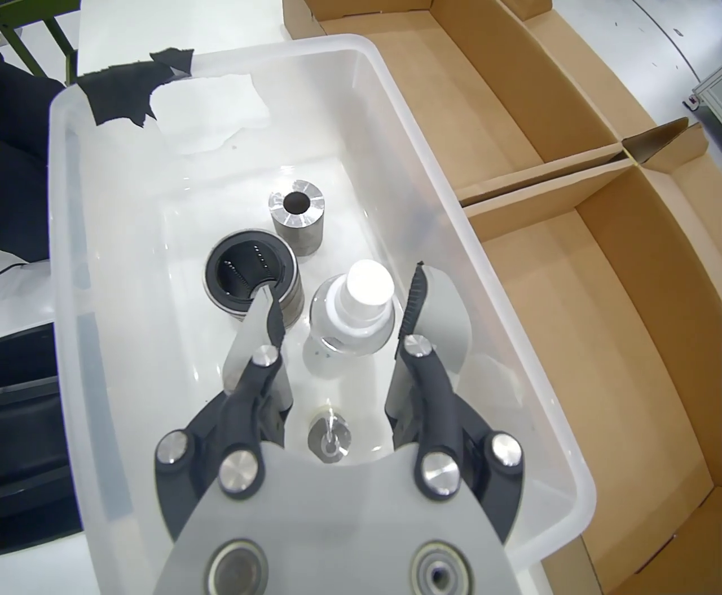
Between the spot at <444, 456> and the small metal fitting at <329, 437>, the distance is 0.151 metres.
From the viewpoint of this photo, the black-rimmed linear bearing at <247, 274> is 0.186 metres away.
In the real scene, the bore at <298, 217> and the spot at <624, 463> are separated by 0.329 metres, point to point.
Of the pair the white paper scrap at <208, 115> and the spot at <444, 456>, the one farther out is the white paper scrap at <208, 115>.
